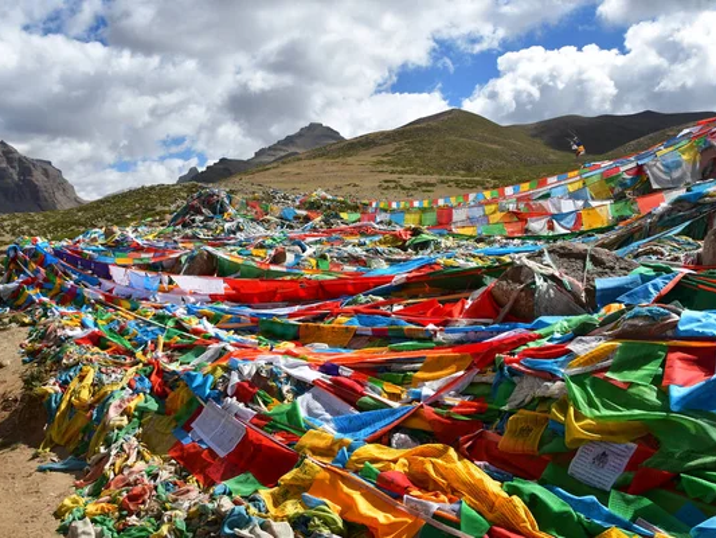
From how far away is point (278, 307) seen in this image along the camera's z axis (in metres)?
9.25

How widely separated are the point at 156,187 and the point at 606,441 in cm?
4197

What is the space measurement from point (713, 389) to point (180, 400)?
5082mm

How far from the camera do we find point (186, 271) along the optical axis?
12261mm

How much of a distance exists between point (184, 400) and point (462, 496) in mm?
3615

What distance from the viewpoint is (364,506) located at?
150 inches

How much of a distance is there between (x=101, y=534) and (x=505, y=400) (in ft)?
11.1

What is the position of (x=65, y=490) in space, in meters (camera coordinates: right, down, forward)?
(-2.86, 2.16, 5.43)

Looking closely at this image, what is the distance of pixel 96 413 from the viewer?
6.41 metres

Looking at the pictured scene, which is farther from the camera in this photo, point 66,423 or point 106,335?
point 106,335

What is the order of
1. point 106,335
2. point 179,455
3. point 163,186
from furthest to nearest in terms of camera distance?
1. point 163,186
2. point 106,335
3. point 179,455

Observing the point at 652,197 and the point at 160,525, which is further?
the point at 652,197

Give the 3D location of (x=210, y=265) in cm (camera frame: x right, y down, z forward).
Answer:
(-325, -7, 1218)

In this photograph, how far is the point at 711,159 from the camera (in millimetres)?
18541

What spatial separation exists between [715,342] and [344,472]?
2889mm

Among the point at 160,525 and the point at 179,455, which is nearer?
the point at 160,525

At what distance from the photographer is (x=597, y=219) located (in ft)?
53.1

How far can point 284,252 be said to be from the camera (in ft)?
40.3

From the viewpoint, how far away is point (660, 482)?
3.39 m

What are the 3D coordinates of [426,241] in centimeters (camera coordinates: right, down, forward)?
(176, -71, 1415)

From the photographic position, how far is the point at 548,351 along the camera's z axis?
15.4 feet

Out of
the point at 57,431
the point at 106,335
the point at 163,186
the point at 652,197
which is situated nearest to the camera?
the point at 57,431

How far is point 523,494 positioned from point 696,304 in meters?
3.29
